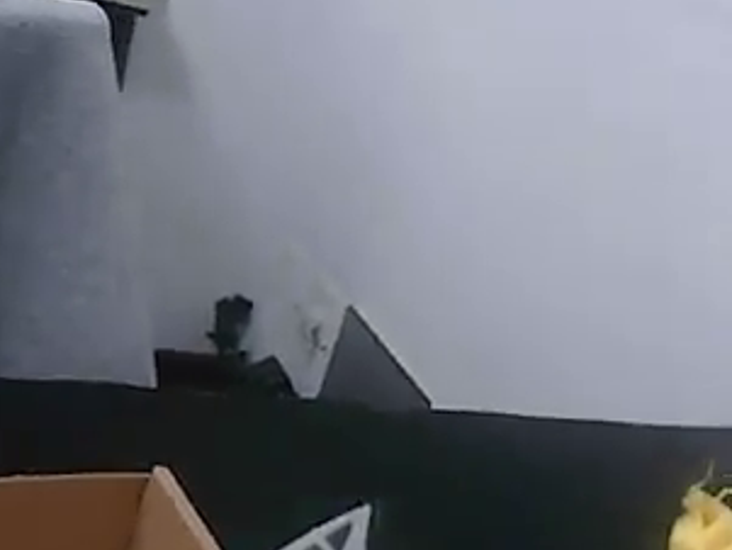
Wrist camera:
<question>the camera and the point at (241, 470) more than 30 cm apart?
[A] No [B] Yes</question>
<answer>B</answer>
